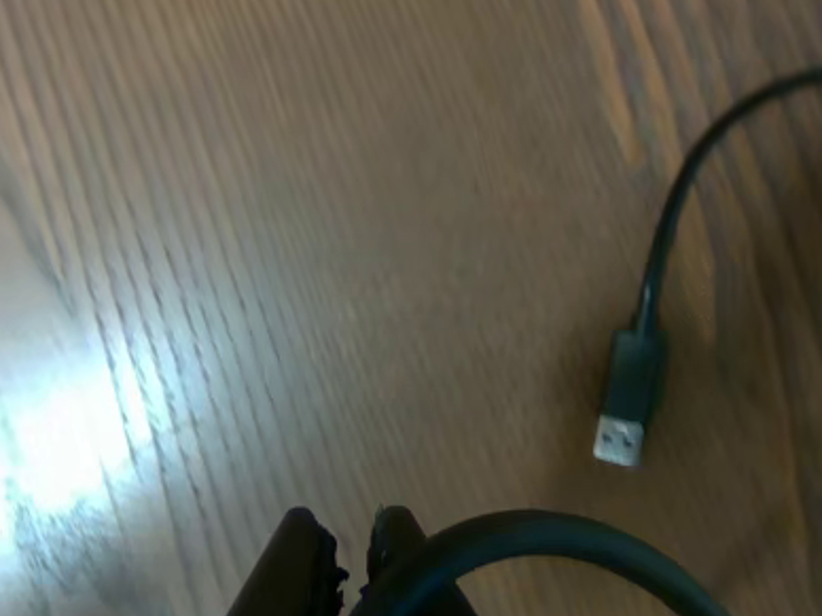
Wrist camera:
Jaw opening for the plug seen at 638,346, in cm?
It's about 1.6 cm across.

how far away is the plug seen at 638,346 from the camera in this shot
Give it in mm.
Its depth is about 208 mm.

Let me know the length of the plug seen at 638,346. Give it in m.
0.040 m, roughly.

